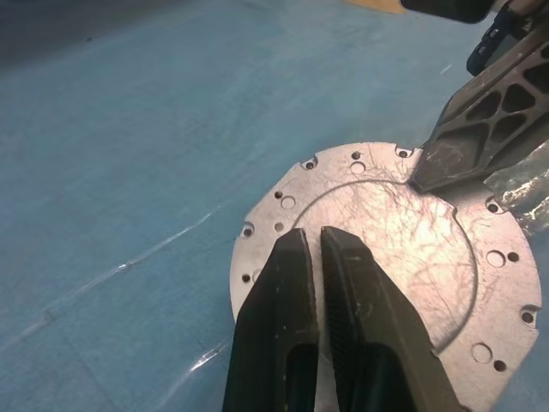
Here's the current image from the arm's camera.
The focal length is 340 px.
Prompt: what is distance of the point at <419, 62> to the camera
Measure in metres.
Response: approx. 0.287 m

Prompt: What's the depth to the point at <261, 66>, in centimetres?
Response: approx. 28.6 cm

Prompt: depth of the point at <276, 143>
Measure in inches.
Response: approx. 8.6 in

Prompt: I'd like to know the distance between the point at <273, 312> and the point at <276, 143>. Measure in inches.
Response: approx. 6.5 in

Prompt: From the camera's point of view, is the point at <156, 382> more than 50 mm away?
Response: yep

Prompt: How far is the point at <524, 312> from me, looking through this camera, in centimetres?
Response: approx. 9.3 cm

